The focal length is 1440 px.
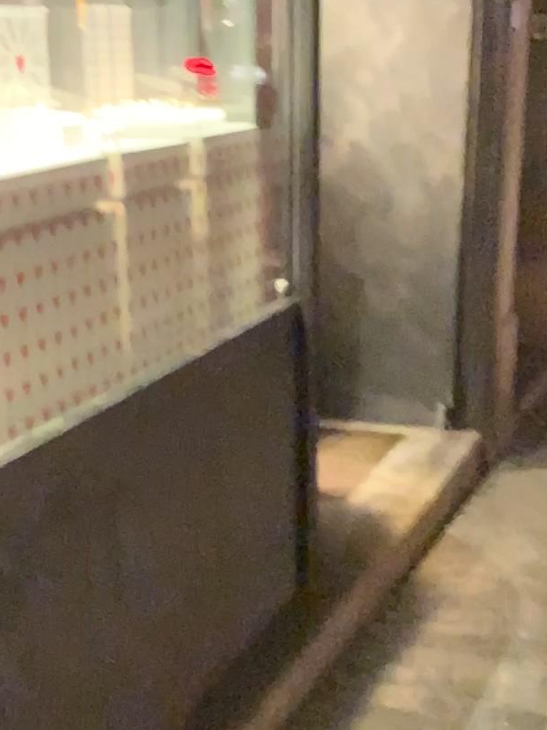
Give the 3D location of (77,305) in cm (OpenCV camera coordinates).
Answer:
(-36, -11, 271)

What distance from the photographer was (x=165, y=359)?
304cm

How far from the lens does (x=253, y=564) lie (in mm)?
3135

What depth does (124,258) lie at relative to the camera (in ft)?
9.45

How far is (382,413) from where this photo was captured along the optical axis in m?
4.82

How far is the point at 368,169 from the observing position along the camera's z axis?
4692mm

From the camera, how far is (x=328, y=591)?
11.5ft

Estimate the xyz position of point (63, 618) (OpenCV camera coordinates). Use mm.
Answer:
(-333, 400, 2263)

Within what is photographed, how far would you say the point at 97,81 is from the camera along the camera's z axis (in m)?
3.31

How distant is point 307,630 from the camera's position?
329cm

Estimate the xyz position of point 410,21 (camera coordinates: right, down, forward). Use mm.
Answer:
(418, -1046, 4538)

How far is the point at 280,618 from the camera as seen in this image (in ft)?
10.7
